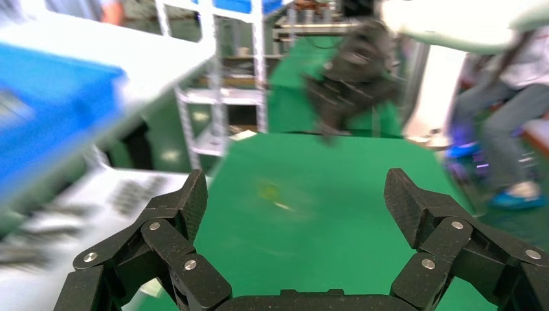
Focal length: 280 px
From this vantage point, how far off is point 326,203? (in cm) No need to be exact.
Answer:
64 cm
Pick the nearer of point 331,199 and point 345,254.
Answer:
Point 345,254
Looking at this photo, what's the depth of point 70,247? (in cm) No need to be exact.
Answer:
74 cm
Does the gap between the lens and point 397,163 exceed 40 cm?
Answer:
Yep
